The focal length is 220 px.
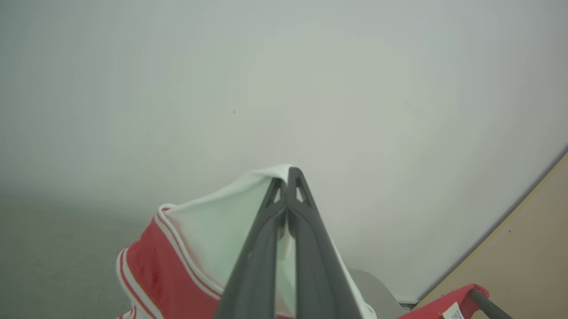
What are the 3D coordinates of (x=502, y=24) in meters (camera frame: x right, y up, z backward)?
(0.663, 0.442, -0.603)

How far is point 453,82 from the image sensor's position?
632mm

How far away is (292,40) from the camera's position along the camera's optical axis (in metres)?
0.46

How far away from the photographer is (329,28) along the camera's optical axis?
0.47 meters

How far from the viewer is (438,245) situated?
3.282 ft

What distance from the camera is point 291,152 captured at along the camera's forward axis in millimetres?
568

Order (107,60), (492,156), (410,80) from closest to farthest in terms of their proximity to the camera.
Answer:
(107,60) → (410,80) → (492,156)

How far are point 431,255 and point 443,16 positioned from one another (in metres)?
0.99

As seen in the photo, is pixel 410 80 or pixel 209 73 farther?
pixel 410 80

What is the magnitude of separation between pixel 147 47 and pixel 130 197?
0.32 meters

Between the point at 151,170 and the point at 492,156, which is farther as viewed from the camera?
the point at 492,156

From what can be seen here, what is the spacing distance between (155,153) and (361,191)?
1.946 feet

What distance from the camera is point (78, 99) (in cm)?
37.9

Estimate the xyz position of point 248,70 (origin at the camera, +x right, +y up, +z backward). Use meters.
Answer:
(-0.077, 0.210, -0.455)

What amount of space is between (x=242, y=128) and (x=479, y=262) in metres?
1.26

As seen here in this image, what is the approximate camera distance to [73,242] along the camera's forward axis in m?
0.33

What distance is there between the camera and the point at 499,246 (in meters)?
0.93

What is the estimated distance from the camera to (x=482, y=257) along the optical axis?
0.97 m

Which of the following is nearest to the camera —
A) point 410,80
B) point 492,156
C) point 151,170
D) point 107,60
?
point 107,60

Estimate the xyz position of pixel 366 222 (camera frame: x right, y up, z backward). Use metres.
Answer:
(0.297, -0.191, -0.773)

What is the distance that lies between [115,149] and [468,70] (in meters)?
0.96

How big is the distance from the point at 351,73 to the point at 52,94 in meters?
0.62

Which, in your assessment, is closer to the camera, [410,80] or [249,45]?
[249,45]
